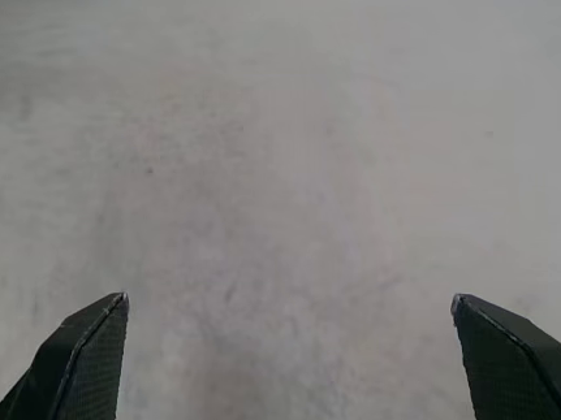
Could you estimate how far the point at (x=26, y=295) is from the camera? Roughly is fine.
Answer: 154 millimeters
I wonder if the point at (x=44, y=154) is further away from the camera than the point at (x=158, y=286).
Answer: yes
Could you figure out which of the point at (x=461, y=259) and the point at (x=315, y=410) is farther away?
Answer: the point at (x=461, y=259)
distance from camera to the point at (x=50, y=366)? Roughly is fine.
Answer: 73 millimeters
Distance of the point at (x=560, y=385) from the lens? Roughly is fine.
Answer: 75 millimeters
